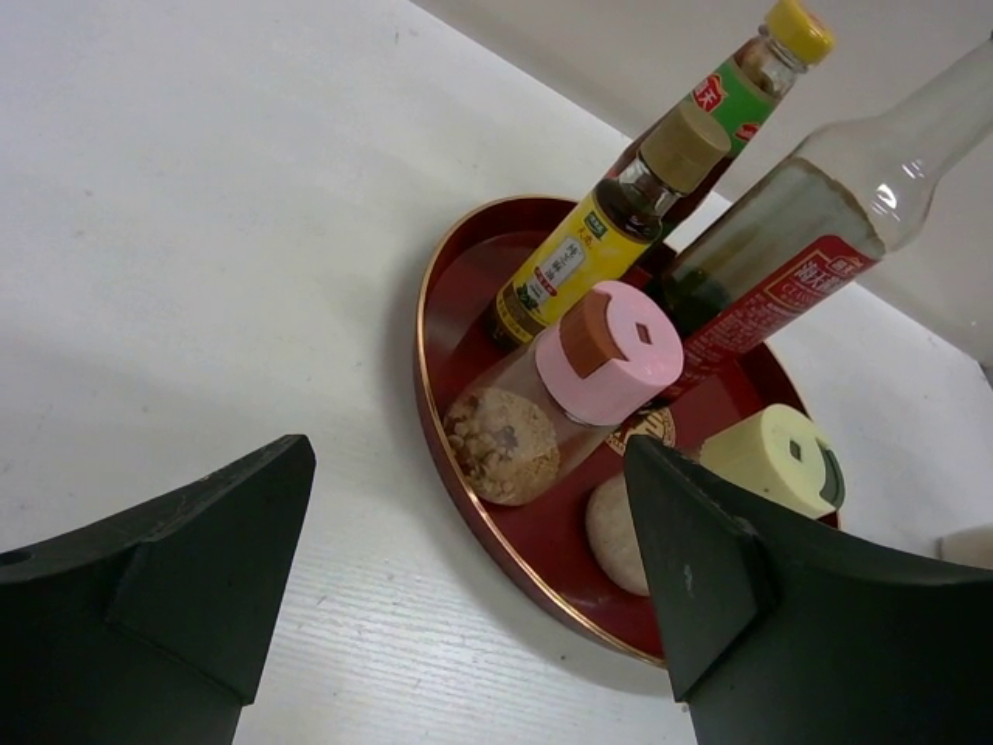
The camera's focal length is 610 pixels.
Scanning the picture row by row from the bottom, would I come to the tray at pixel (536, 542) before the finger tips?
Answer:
yes
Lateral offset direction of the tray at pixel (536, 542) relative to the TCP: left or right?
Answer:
right
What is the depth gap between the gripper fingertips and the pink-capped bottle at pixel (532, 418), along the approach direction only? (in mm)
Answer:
61 mm
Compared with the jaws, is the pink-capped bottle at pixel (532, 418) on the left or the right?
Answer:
right
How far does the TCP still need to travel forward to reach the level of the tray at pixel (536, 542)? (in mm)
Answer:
41 mm
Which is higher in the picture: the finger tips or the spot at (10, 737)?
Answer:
the finger tips
